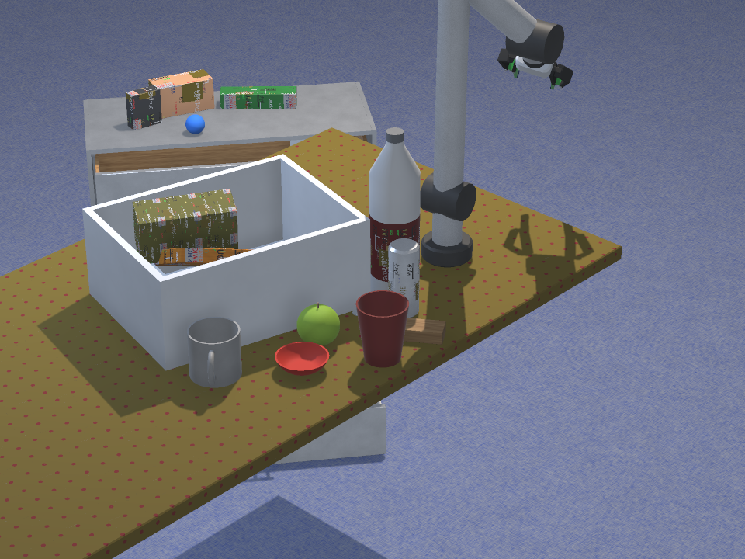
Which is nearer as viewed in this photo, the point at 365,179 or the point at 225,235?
the point at 225,235

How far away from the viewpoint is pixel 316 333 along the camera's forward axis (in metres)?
3.258

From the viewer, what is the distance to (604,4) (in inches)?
270.79

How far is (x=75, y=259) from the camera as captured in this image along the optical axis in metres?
3.561

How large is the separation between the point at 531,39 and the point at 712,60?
10.598 ft

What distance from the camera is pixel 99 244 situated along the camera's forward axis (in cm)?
334.2

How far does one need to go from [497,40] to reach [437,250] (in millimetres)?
3186

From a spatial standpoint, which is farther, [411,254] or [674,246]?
[674,246]

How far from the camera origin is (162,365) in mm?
3239

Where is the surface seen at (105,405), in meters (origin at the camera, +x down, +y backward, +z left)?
(0.203, -3.142, 0.430)

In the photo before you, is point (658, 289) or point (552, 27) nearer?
point (552, 27)

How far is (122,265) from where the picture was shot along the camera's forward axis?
10.745 ft

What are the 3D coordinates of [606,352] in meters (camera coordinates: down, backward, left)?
(0.183, -4.865, -0.584)

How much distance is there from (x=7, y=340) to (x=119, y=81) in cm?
309.3

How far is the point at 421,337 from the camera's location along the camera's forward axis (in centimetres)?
330.0

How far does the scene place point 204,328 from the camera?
3.223 meters

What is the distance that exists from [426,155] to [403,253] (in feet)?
8.372
